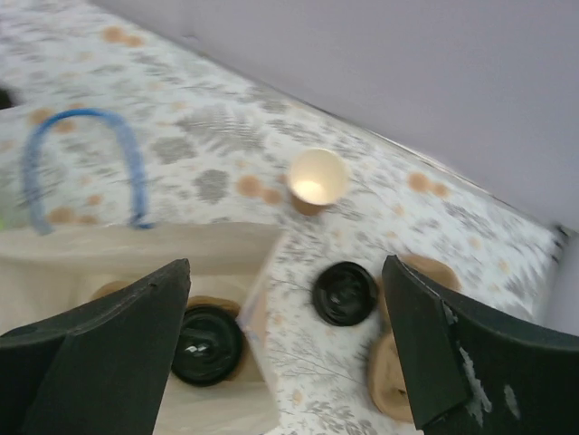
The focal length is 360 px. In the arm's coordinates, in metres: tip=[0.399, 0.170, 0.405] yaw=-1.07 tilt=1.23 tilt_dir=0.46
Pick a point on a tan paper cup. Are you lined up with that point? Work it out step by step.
Tan paper cup: pixel (318, 176)
Spot straight below the gripper: (261, 327)
Error right in the picture ≈ 0.080 m
Error up in the picture ≈ 0.222 m
Picture right, in the arm's axes = (cos(yaw), sin(yaw)) = (cos(-1.07), sin(-1.07)) = (0.480, -0.877)
Picture up, in the arm's axes = (-sin(yaw), cos(yaw)) = (0.877, 0.480)
Move = error right · picture right + error up · picture up = 0.080 · (0.480, -0.877) + 0.222 · (0.877, 0.480) = (0.233, 0.036) m
Target = tip + move = (0.399, 0.170) + (0.233, 0.036) = (0.632, 0.206) m
Length of the move = √(0.233² + 0.036²) = 0.236 m
Lined up (within 0.02 m)? 0.236 ≥ 0.02, so no
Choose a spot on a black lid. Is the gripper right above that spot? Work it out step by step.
Black lid: pixel (345, 290)
Spot straight below the gripper: (261, 327)
Error right in the picture ≈ 0.118 m
Error up in the picture ≈ 0.049 m
Picture right, in the arm's axes = (cos(yaw), sin(yaw)) = (cos(-1.07), sin(-1.07)) = (0.480, -0.877)
Picture up, in the arm's axes = (-sin(yaw), cos(yaw)) = (0.877, 0.480)
Move = error right · picture right + error up · picture up = 0.118 · (0.480, -0.877) + 0.049 · (0.877, 0.480) = (0.100, -0.080) m
Target = tip + move = (0.399, 0.170) + (0.100, -0.080) = (0.499, 0.090) m
Length of the move = √(0.100² + (-0.080)²) = 0.128 m
Lined up (within 0.02 m)? 0.128 ≥ 0.02, so no
